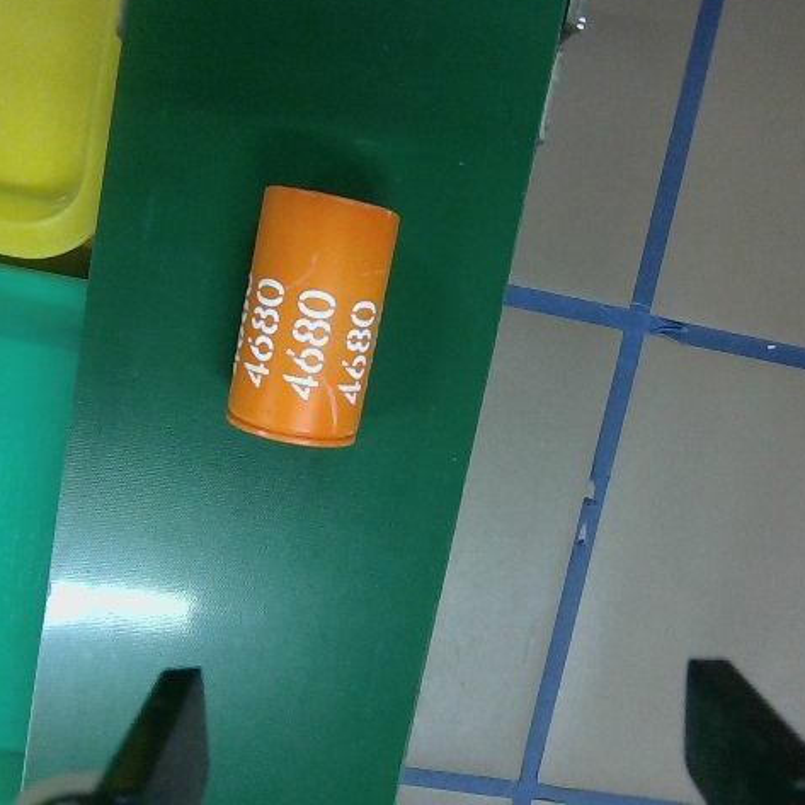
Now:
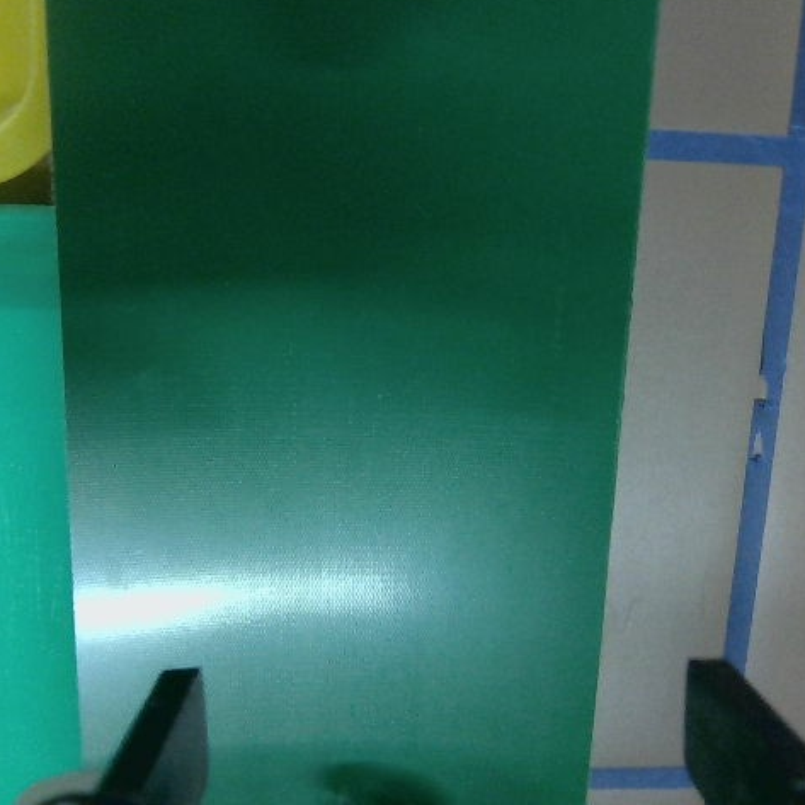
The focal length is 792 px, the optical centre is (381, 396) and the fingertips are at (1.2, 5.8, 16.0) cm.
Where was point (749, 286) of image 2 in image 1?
[589, 413]
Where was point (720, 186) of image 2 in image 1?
[576, 337]
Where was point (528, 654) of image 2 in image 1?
[370, 668]
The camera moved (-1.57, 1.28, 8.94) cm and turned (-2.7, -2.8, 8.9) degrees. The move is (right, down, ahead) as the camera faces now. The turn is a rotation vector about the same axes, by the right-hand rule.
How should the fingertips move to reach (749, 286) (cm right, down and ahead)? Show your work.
In image 1: (589, 413)
Lens distortion: small
Without the rotation = (589, 413) rotated by (2.7, 2.8, -8.9) degrees = (628, 340)
Parallax in x = 628 - 749 = -121 px
Pixels from centre = 628 - 381 = 247 px
Depth = (focal length × move right - pixels from centre × move ahead) / parallax = (792 × (-1.57) - 247 × 8.94) / (-121) = (-1243.44 - 2208.18) / (-121) = -3451.62 / (-121) = 28.5 cm
Right of the camera = (x - centre x) × depth / focal length = (749 - 381) × 28.5 / 792 = 13.2 cm
Down from the camera = (y - centre y) × depth / focal length = (286 - 396) × 28.5 / 792 = -4.0 cm
Offset = (right, down, depth) - fingertips = (13.2, -4.0, 28.5) - (1.2, 5.8, 16.0) = (12.0, -9.8, 12.5) cm
Would closing now pinch that exact spot? no
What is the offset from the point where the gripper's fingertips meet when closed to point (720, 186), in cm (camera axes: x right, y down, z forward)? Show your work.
In image 1: (576, 337)
Lens distortion: small
Without the rotation = (576, 337) rotated by (2.7, 2.8, -8.9) degrees = (604, 265)
Parallax in x = 604 - 720 = -116 px
Pixels from centre = 604 - 381 = 223 px
Depth = (focal length × move right - pixels from centre × move ahead) / parallax = (792 × (-1.57) - 223 × 8.94) / (-116) = (-1243.44 - 1993.62) / (-116) = -3237.06 / (-116) = 27.9 cm
Right of the camera = (x - centre x) × depth / focal length = (720 - 381) × 27.9 / 792 = 11.9 cm
Down from the camera = (y - centre y) × depth / focal length = (186 - 396) × 27.9 / 792 = -7.4 cm
Offset = (right, down, depth) - fingertips = (11.9, -7.4, 27.9) - (1.2, 5.8, 16.0) = (10.7, -13.2, 11.9) cm
Would closing now pinch that exact spot? no
